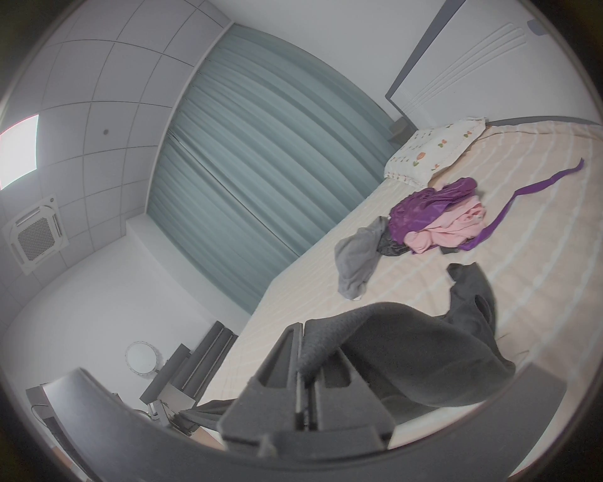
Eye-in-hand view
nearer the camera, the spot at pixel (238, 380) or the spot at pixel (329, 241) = the spot at pixel (238, 380)
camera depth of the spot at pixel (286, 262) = 2.0 m
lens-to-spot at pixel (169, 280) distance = 2.2 m
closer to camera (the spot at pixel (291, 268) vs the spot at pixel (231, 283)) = the spot at pixel (291, 268)
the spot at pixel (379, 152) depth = 1.3 m
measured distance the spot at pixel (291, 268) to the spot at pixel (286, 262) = 0.5 m
